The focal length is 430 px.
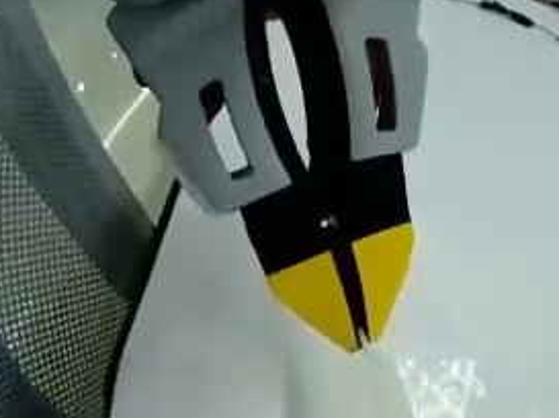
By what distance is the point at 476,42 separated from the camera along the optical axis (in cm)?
60.2

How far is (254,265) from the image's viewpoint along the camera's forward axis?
22.8 cm

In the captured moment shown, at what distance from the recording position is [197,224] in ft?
0.80

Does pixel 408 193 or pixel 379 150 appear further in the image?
pixel 408 193

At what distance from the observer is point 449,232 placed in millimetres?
263

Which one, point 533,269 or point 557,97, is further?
point 557,97

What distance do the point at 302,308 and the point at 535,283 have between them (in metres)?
0.18

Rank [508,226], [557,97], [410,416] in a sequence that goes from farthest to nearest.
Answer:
1. [557,97]
2. [508,226]
3. [410,416]

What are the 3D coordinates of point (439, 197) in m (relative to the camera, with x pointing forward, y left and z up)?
(0.288, -0.111, 0.010)

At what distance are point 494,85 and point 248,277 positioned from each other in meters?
0.42

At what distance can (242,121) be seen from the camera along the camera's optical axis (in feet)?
0.40

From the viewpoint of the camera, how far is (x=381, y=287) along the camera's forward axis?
0.478 ft

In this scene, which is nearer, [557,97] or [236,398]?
[236,398]

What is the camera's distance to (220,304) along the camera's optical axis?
0.681 ft

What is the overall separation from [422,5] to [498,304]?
66.6cm

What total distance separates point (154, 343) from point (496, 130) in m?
0.36

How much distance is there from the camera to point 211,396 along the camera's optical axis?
0.17 m

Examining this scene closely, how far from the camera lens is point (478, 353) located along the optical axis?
0.20 m

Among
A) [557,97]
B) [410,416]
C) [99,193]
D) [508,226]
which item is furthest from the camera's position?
[557,97]

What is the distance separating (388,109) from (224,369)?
129 millimetres

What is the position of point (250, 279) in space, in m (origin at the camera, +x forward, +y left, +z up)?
(0.220, 0.015, -0.036)

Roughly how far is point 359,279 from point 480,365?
0.10 m

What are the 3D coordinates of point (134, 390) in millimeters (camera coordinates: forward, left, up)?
(171, 68, -74)
